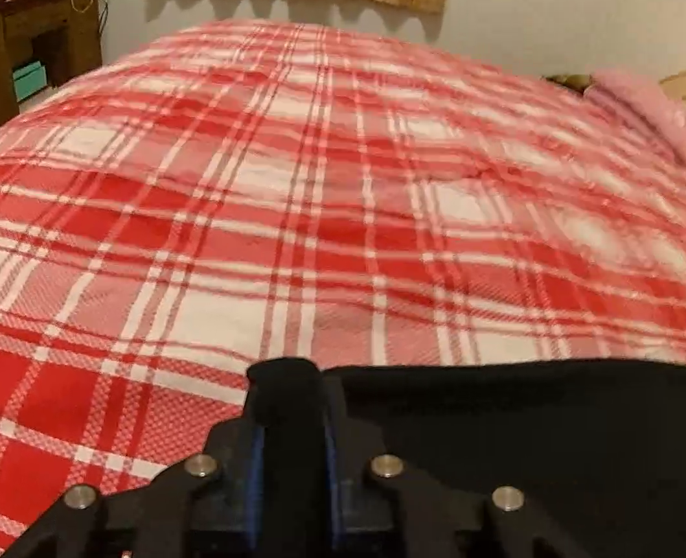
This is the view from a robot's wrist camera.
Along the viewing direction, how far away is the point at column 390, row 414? Roughly 154 millimetres.
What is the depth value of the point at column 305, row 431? Roughly 129 millimetres from the viewpoint.
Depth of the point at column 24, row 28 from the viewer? 1009 millimetres, roughly.
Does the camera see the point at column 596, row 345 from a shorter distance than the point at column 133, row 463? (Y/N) N.
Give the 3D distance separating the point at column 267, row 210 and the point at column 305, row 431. That's roughly 174 millimetres.
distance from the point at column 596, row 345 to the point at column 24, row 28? About 2002 millimetres apart.
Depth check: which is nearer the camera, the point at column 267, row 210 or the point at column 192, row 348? The point at column 192, row 348 is nearer.
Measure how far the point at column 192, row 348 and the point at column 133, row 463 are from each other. roughly 62 millimetres
